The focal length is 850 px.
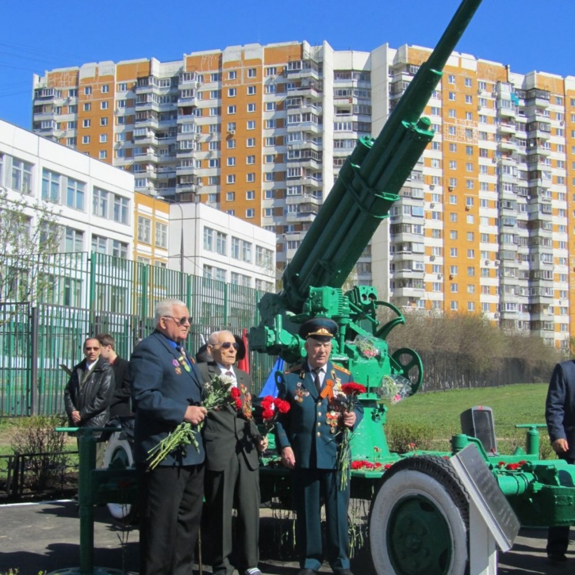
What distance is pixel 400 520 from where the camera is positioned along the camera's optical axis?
5.12 m

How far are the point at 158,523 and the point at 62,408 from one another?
13.2 meters

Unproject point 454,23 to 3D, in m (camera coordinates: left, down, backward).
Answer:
(-1.60, -2.53, -8.14)

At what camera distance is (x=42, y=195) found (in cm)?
3916

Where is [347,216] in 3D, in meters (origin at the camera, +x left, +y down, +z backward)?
(-0.68, -0.80, -9.56)

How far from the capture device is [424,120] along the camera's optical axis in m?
8.81

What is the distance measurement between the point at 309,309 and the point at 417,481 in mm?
4146

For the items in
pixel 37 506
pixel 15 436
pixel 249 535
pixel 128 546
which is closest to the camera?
pixel 249 535

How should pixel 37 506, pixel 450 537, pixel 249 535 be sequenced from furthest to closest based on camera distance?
pixel 37 506 → pixel 249 535 → pixel 450 537

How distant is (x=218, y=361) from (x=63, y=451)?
16.7 feet

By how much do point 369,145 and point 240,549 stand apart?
5.14m

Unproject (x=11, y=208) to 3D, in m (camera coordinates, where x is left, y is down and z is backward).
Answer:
(8.11, -2.32, -24.97)

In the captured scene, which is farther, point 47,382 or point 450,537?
point 47,382

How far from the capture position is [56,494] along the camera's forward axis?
9969 mm

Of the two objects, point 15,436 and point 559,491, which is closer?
point 559,491

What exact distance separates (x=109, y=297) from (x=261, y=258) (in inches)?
1634

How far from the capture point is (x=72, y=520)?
8.16 meters

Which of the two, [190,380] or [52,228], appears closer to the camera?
[190,380]

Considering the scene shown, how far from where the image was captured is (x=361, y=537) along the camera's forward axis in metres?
6.27

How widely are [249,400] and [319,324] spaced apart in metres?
0.71

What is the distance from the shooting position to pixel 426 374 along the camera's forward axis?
53.3m

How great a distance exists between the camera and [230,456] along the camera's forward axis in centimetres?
568

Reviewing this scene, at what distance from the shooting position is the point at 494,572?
4398 millimetres
